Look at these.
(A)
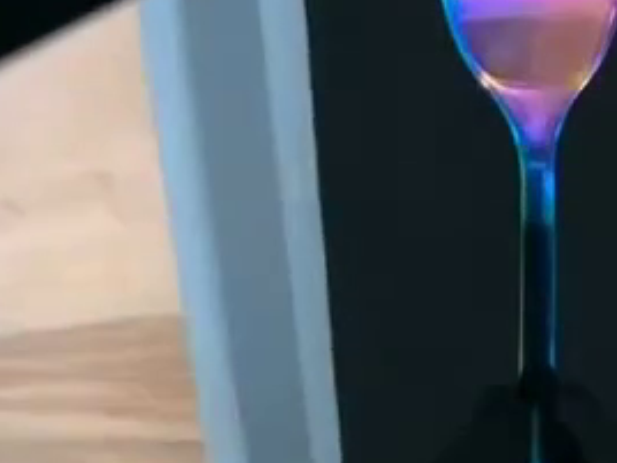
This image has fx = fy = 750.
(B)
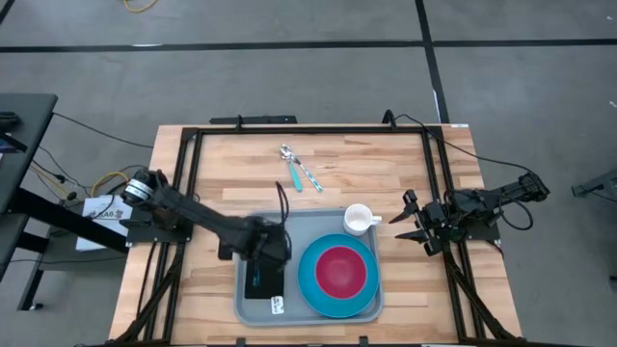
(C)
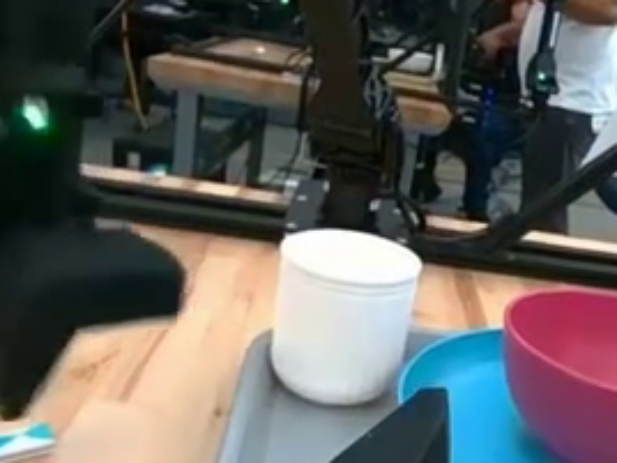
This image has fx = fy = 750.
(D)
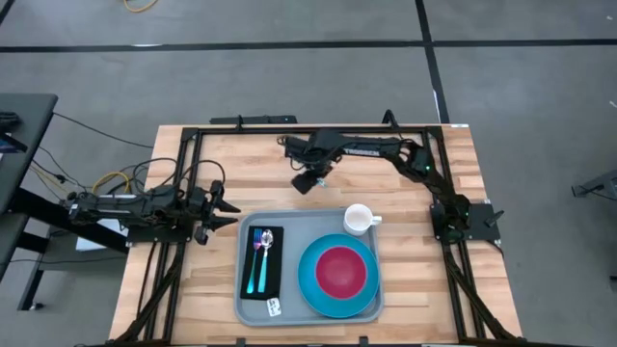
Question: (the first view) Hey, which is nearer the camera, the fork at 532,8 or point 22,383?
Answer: fork at 532,8

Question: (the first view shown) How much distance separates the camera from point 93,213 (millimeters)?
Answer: 219

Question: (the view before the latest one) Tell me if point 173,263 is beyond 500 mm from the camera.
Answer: No

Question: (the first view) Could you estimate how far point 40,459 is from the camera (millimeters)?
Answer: 246

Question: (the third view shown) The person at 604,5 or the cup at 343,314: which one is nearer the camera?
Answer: cup

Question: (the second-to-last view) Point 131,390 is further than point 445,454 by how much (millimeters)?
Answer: 377

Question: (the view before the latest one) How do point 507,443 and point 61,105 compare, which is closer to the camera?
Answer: point 61,105

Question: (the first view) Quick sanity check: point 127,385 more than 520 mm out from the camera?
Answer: No

